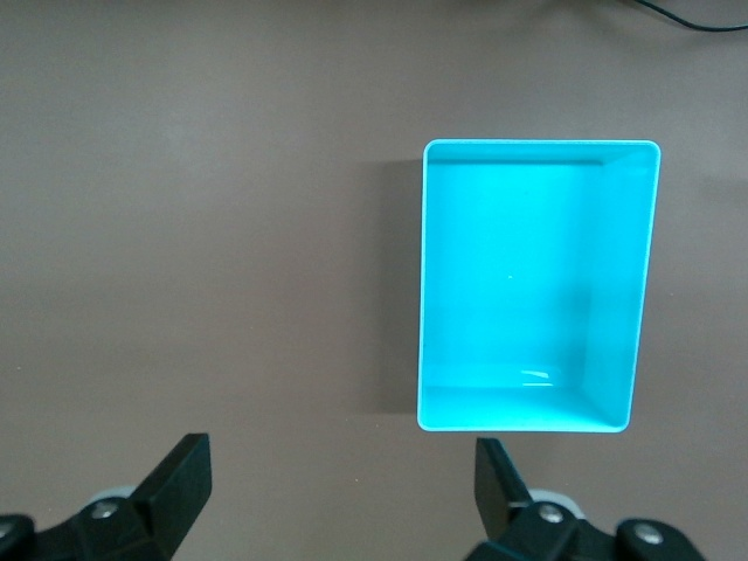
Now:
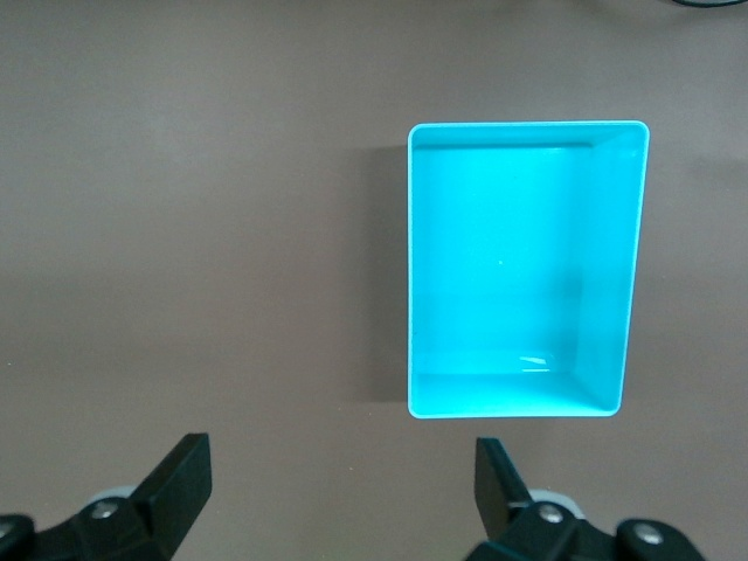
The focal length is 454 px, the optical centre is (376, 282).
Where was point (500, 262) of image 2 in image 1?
[510, 276]
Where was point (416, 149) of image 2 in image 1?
[430, 163]
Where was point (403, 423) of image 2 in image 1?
[411, 435]
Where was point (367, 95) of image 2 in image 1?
[382, 110]
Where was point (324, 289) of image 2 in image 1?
[335, 299]
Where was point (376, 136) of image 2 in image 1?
[390, 150]
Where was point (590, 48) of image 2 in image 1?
[602, 69]
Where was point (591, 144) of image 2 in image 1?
[602, 162]
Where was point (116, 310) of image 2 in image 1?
[128, 316]
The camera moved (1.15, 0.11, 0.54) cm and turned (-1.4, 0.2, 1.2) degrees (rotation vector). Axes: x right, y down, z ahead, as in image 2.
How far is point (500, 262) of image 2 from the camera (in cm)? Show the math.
Same point in image 1: (510, 276)
Lens distortion: small
Corrected for the turn = (510, 276) rotated by (1.4, -0.2, -1.2) degrees = (508, 262)
Parallax in x = 508 - 500 = 8 px, too small to triangulate
Depth by eye ≈ 56.7 cm
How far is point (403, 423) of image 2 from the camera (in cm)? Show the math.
Same point in image 1: (411, 435)
Lens distortion: small
Corrected for the turn = (411, 435) rotated by (1.4, -0.2, -1.2) degrees = (412, 422)
Parallax in x = 412 - 403 = 9 px, too small to triangulate
Depth by eye ≈ 61.5 cm
